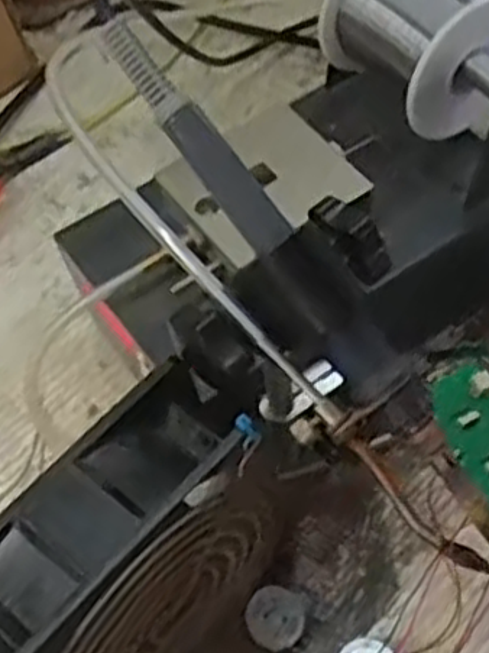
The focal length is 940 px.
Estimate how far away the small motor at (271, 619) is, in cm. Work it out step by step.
Endpoints: (275, 585), (275, 652)
Real size ≈ 2.7 cm
Size in the image = 652 - 585 = 67 px
Depth = focal length * real size / size in the image = 940 * 2.7 / 67 = 37.9 cm
